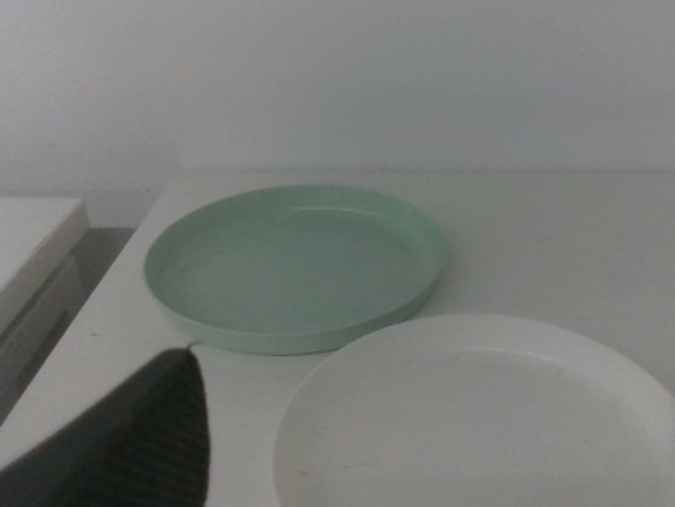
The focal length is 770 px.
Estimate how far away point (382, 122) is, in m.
0.635
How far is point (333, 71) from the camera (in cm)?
61.1
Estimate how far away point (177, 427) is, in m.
0.104
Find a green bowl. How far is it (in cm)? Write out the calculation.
Pixel: (298, 266)
Endpoints: (144, 269), (441, 269)
Size in the image = 441 - 144 = 297 px
Real size ~ 18.0 cm
Depth = focal length * real size / size in the image = 770 * 18.0 / 297 = 46.7 cm
